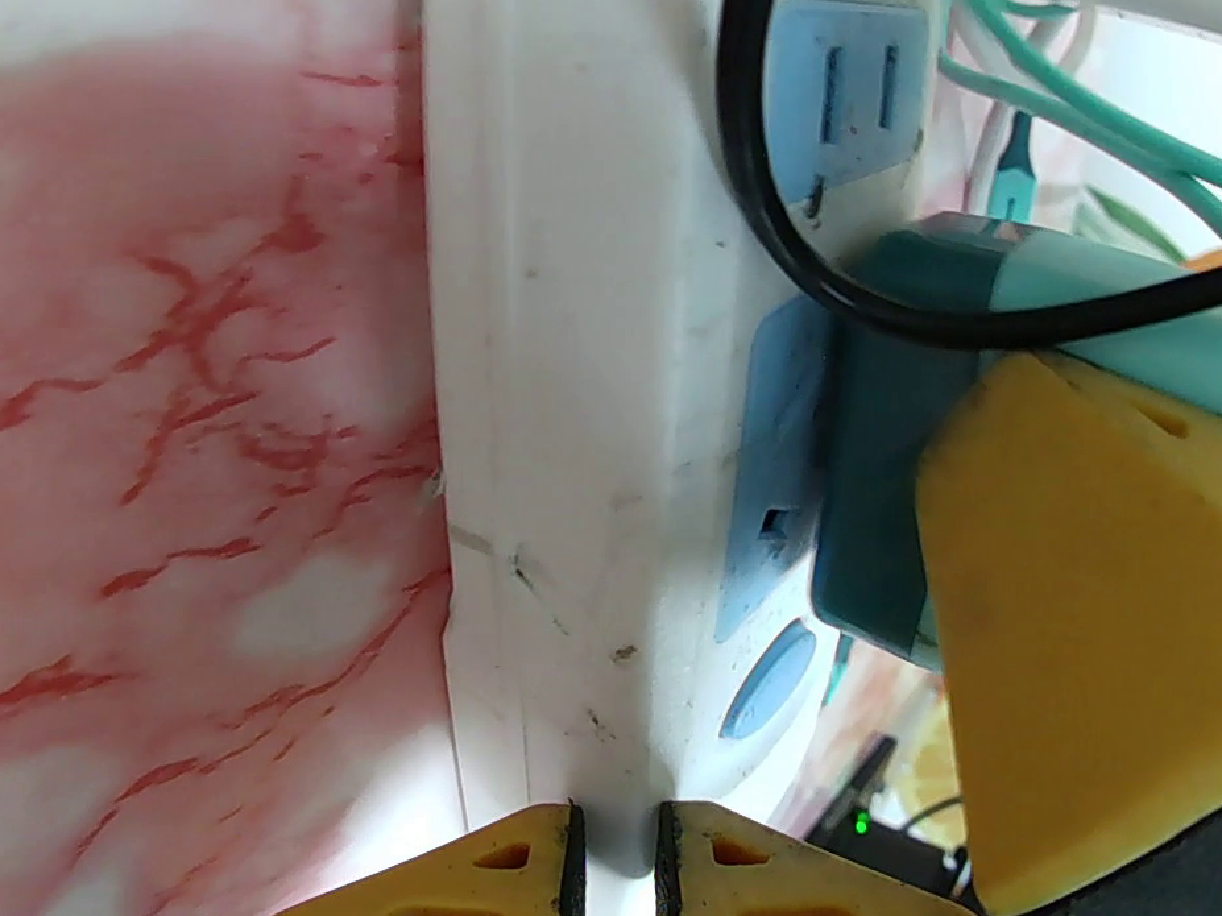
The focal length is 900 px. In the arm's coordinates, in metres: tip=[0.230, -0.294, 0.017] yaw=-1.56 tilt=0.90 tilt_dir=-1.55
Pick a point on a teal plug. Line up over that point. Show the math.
Teal plug: pixel (879, 483)
Going straight down, the gripper lands at: (499, 765)
Error right in the picture: about 0.023 m
Error up in the picture: about 0.040 m
Picture right, in the arm's axes = (cos(yaw), sin(yaw)) = (cos(-1.56), sin(-1.56)) = (0.011, -1.000)
Picture up, in the arm's axes = (-sin(yaw), cos(yaw)) = (1.000, 0.011)
Move = error right * picture right + error up * picture up = 0.023 * (0.011, -1.000) + 0.040 * (1.000, 0.011) = (0.040, -0.023) m
Target = tip + move = (0.230, -0.294) + (0.040, -0.023) = (0.270, -0.317) m
Distance to move = sqrt(0.040^2 + (-0.023)^2) = 0.046 m
Already lined up (within 0.02 m)? 0.046 >= 0.02, so no
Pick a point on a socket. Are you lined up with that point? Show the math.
Socket: pixel (570, 351)
Going straight down, the gripper lands at: (499, 765)
Error right in the picture: about 0.002 m
Error up in the picture: about 0.055 m
Picture right, in the arm's axes = (cos(yaw), sin(yaw)) = (cos(-1.56), sin(-1.56)) = (0.011, -1.000)
Picture up, in the arm's axes = (-sin(yaw), cos(yaw)) = (1.000, 0.011)
Move = error right * picture right + error up * picture up = 0.002 * (0.011, -1.000) + 0.055 * (1.000, 0.011) = (0.055, -0.001) m
Target = tip + move = (0.230, -0.294) + (0.055, -0.001) = (0.285, -0.295) m
Distance to move = sqrt(0.055^2 + (-0.001)^2) = 0.055 m
Lined up (within 0.02 m)? 0.055 >= 0.02, so no
